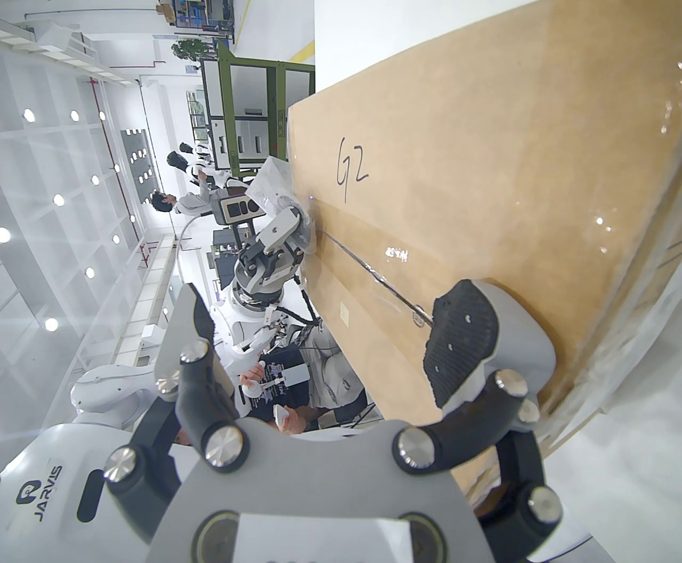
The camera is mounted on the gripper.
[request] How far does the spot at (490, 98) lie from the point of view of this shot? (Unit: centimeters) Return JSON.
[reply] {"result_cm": 7.3}
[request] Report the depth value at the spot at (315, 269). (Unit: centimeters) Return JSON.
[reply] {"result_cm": 29.7}
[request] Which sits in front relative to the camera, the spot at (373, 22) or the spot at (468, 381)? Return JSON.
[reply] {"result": "spot at (468, 381)"}
